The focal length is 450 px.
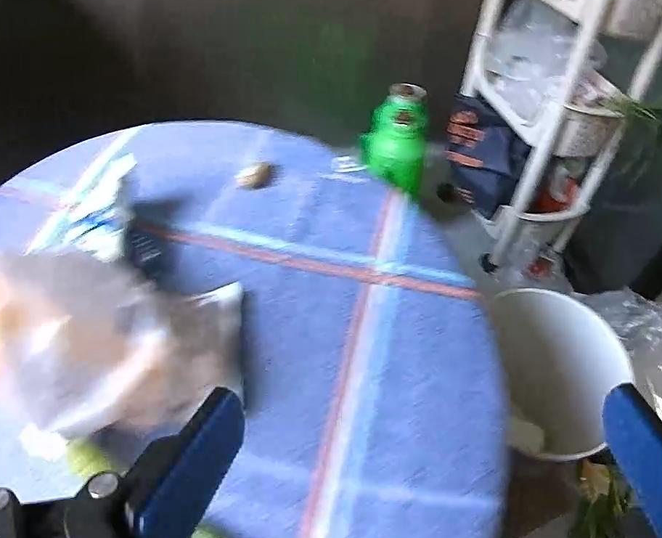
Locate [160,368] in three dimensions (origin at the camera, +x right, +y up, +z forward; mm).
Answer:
(-99, -55, 237)

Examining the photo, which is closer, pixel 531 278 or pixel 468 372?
pixel 468 372

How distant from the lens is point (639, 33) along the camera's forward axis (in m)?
0.584

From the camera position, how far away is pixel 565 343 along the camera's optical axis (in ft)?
1.543

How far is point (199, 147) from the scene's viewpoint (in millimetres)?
444

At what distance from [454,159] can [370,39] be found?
0.394m

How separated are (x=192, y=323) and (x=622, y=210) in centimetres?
93.7

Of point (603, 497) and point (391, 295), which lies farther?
point (603, 497)

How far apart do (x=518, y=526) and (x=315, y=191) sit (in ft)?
1.722

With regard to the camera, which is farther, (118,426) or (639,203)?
(639,203)

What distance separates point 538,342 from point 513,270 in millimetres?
586

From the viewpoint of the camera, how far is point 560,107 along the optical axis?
700mm

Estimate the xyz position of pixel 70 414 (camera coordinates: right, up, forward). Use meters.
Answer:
(-0.145, -0.076, 0.203)

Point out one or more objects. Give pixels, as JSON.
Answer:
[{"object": "crumpled clear bag", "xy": [61, 339]}]

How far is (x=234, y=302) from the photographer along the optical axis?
0.317 m

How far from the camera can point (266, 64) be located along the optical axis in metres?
1.058

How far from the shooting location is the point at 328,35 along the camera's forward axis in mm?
1025

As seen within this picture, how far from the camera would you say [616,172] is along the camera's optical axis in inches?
32.88
